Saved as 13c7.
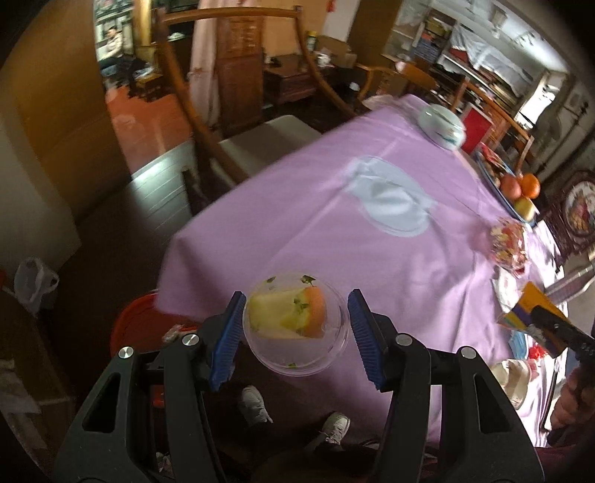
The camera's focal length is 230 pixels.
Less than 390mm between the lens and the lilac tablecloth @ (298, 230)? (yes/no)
yes

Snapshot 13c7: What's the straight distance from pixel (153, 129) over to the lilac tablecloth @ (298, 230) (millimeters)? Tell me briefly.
I'd say 2391mm.

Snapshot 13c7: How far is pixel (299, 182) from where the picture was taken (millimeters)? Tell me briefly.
294mm, roughly.

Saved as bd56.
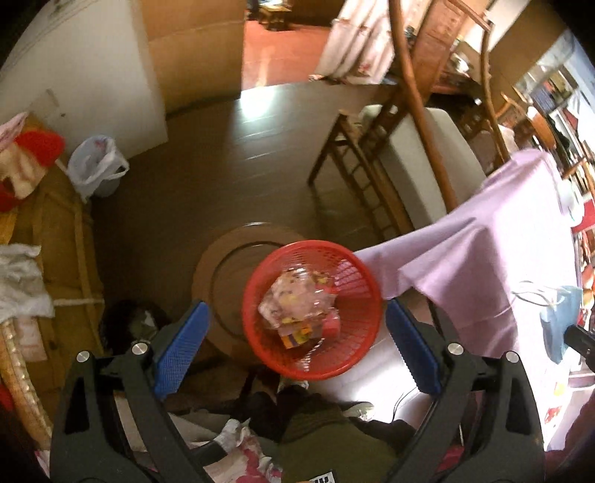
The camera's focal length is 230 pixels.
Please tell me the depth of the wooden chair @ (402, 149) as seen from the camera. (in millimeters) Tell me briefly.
Around 550mm.

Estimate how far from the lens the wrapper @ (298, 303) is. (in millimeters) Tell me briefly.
Somewhere near 377mm.

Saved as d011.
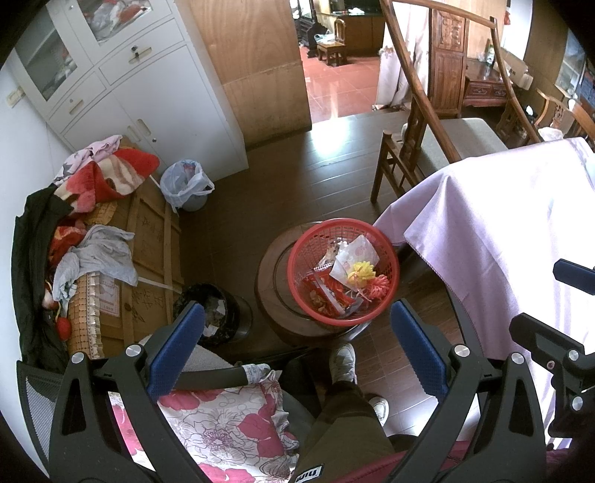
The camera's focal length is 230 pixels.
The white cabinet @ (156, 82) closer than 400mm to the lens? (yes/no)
no

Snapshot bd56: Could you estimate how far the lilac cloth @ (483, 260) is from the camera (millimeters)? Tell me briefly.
The camera is 179mm from the lilac cloth @ (483, 260).

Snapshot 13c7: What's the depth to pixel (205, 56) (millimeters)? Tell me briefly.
Around 1162mm.

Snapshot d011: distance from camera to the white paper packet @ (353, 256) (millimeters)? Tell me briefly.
Roughly 457mm.

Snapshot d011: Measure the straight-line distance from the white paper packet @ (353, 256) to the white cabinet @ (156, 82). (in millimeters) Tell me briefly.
I get 1069mm.

